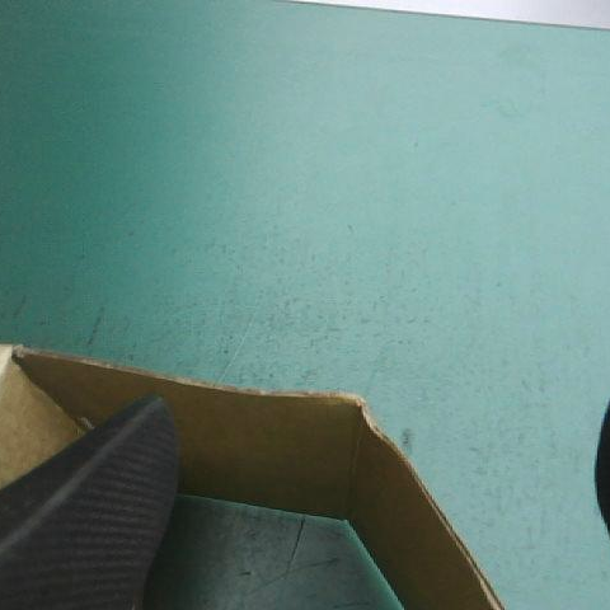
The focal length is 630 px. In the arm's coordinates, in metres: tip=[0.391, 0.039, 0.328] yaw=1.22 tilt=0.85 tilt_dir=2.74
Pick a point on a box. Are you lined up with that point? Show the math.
Box: pixel (299, 451)
Where the gripper would land if it went straight down: (344, 549)
Error right in the image ~ -0.024 m
Error up in the image ~ 0.031 m
Image right, in the arm's axes = (cos(yaw), sin(yaw)) = (cos(1.22), sin(1.22)) = (0.344, 0.939)
Image up, in the arm's axes = (-sin(yaw), cos(yaw)) = (-0.939, 0.344)
Move = error right * image right + error up * image up = -0.024 * (0.344, 0.939) + 0.031 * (-0.939, 0.344) = (-0.037, -0.012) m
Goal = tip + move = (0.391, 0.039) + (-0.037, -0.012) = (0.354, 0.027) m
Distance to move = sqrt((-0.037)**2 + (-0.012)**2) = 0.039 m
Lined up (within 0.02 m)? 0.039 >= 0.02, so no
